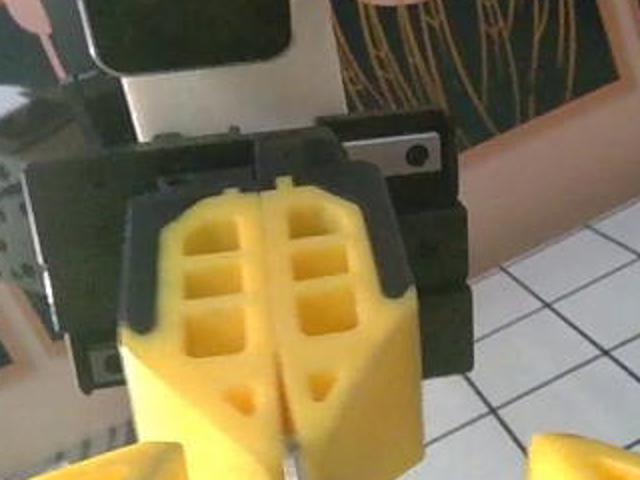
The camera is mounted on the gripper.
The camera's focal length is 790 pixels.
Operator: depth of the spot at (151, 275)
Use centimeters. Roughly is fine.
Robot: Estimated at 14 centimeters.
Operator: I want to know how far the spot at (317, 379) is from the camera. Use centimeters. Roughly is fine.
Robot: Depth: 13 centimeters.
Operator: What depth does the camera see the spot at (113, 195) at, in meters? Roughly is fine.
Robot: 0.18 meters from the camera.
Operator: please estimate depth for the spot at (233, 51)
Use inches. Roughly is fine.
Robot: About 7 inches from the camera.
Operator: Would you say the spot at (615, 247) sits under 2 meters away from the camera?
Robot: yes
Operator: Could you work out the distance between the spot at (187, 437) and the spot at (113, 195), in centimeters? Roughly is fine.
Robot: roughly 7 centimeters
